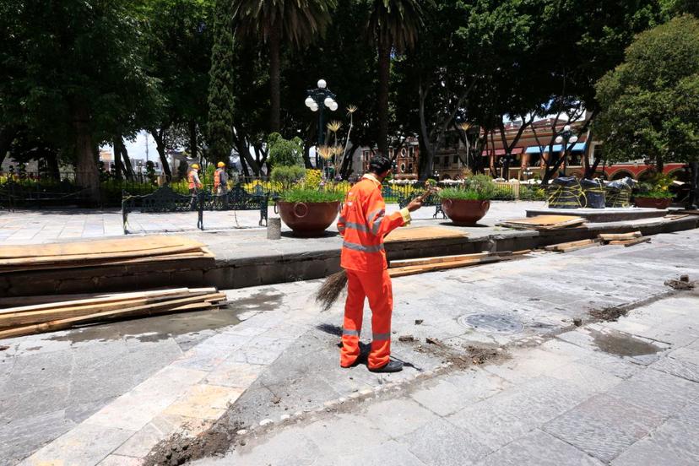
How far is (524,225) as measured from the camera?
408 inches

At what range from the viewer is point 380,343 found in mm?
3479

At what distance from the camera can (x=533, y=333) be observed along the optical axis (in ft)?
14.5

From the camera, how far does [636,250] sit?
10055mm

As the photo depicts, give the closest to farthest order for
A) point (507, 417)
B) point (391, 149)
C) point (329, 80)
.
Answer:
point (507, 417) < point (329, 80) < point (391, 149)

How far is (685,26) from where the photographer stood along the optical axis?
63.8 ft

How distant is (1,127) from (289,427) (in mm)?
20658

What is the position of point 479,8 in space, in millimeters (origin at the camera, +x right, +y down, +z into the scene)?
(8433, -14587, 27078)

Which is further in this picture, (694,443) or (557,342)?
(557,342)

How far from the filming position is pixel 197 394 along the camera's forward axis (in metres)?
3.05

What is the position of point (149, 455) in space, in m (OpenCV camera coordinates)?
(-1.15, 1.28, 2.39)

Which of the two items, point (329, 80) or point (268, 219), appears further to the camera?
point (329, 80)

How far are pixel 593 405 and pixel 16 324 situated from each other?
5.34 metres

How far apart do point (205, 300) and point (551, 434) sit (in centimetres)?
412

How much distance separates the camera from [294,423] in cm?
276

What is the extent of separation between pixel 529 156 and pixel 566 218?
54.9 metres

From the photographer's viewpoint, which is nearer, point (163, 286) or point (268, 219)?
point (163, 286)

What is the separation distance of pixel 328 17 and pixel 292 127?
42.2 ft

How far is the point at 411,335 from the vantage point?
4301 mm

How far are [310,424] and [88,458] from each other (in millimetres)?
1276

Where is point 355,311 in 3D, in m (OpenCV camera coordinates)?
(0.06, 0.68, 3.64)

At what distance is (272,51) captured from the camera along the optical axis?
2395 centimetres

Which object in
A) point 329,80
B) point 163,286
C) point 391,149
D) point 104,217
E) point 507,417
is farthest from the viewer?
point 391,149
